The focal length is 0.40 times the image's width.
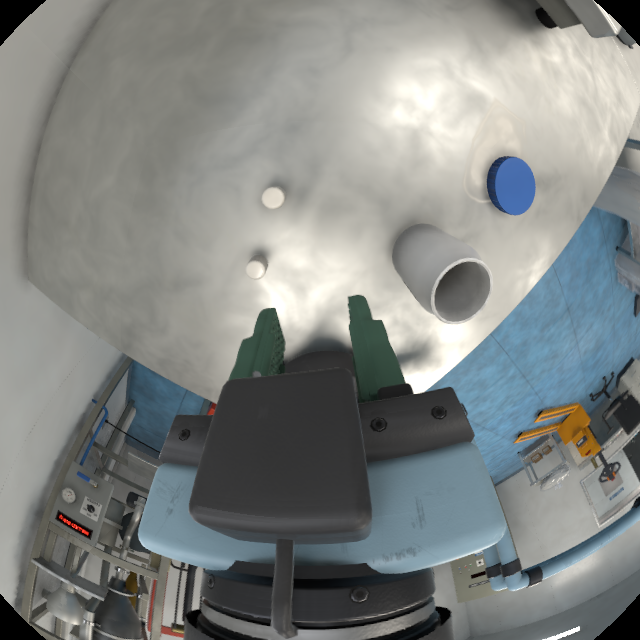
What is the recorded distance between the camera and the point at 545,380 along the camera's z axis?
1.63m

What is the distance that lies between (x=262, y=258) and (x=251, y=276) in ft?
0.07

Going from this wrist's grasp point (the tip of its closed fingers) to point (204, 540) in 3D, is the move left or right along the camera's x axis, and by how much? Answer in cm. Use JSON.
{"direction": "left", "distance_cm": 2.4}

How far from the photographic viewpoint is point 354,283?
288mm

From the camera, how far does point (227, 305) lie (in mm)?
299

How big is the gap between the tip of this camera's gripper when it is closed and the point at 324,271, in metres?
0.13

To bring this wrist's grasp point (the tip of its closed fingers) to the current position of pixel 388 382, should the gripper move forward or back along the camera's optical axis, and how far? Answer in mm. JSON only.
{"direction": "back", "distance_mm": 70}

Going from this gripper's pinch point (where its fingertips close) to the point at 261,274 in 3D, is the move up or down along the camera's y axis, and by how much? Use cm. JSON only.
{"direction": "up", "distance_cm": 4.7}

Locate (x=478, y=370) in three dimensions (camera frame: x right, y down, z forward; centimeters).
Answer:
(106.5, 33.9, 145.4)

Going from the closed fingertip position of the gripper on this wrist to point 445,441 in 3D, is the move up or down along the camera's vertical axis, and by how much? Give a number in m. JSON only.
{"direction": "down", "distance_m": 0.031}

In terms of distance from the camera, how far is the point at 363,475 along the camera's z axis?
35 mm

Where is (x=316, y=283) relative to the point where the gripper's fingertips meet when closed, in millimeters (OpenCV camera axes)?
(-1, -42, 129)

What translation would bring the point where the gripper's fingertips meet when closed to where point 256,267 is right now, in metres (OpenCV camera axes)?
(-0.062, -0.054, 0.092)

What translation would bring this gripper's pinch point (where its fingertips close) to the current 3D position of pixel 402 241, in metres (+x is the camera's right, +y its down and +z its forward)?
(0.087, -0.080, 0.083)

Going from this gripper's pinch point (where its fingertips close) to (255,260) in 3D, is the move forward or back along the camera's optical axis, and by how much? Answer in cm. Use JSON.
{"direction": "forward", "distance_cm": 9.0}

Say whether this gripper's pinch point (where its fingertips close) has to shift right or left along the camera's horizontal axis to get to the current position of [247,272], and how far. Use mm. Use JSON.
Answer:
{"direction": "left", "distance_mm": 72}

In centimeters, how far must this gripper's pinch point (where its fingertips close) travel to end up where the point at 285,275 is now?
13.7

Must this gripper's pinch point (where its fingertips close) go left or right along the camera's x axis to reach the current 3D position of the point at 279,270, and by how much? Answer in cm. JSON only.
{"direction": "left", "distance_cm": 4.2}

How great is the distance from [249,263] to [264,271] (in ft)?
0.06

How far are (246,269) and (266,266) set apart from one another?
0.071 feet
